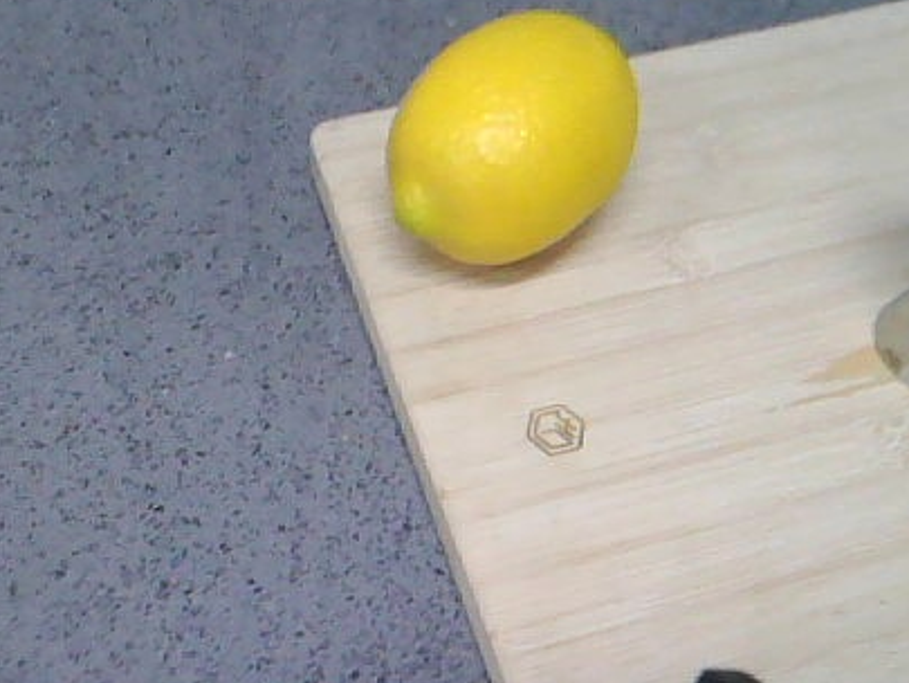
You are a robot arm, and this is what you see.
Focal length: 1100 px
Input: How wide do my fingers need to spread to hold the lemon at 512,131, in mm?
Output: 79 millimetres
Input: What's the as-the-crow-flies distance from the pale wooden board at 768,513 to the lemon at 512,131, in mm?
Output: 127 millimetres
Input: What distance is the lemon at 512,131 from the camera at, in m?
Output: 0.305 metres
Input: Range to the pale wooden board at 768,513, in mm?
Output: 308 millimetres
